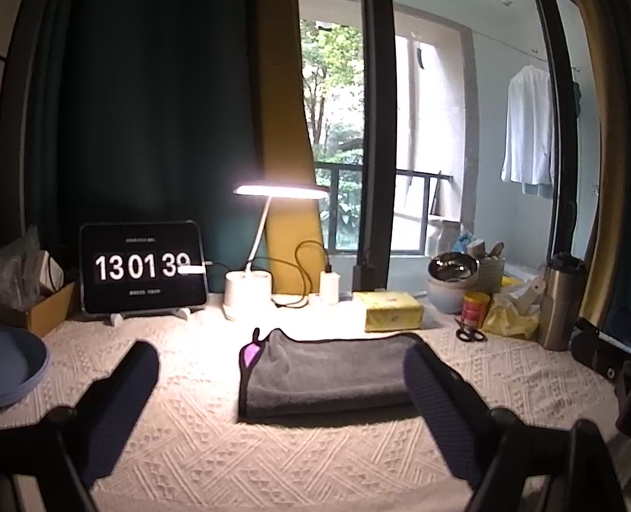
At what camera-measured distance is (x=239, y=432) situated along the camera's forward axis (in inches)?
12.55

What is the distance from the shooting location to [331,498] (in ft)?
0.792

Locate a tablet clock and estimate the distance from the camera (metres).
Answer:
(142, 266), 0.580 metres

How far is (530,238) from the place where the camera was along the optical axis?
92.61 inches

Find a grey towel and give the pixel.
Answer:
[327,373]

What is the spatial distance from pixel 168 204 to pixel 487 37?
285.3cm

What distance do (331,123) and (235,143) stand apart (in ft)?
7.075

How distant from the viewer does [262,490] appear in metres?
0.243

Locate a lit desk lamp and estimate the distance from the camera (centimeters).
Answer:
(248, 294), 64.3 centimeters

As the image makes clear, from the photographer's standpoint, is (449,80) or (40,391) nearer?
(40,391)

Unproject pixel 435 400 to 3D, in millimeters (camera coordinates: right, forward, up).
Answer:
(37, 89, -43)

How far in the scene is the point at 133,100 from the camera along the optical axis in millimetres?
549

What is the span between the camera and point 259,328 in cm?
54.9

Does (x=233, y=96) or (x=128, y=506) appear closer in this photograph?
(x=128, y=506)

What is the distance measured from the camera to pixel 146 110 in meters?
0.567

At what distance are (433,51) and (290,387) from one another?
3.045 m

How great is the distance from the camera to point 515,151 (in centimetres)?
181.1

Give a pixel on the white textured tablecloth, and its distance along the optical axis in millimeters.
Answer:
(226, 449), 289 millimeters

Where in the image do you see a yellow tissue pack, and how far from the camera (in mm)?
(393, 310), 603 mm

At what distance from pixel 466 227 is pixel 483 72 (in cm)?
127.9

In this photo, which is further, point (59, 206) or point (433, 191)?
point (433, 191)

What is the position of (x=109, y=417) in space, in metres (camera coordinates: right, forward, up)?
(-0.052, 0.067, -0.043)
